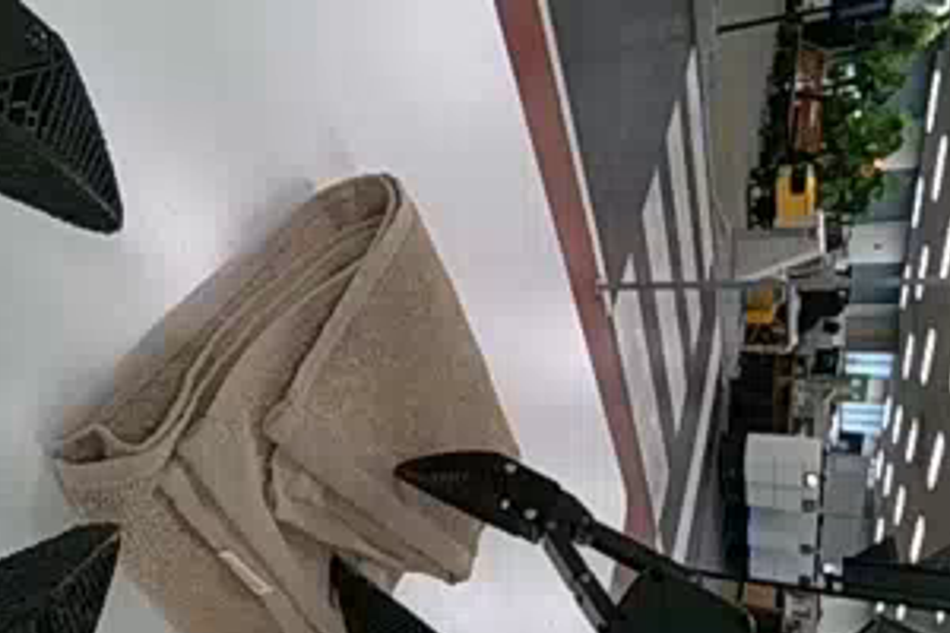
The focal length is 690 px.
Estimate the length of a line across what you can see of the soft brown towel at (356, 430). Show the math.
True size ~ 20.4 cm
Edges: (153, 599), (470, 337)
Size in the image = sqrt((470 - 153)**2 + (599 - 337)**2) = 411 px
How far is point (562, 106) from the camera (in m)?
3.04
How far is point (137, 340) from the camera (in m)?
0.27
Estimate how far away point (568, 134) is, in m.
3.13
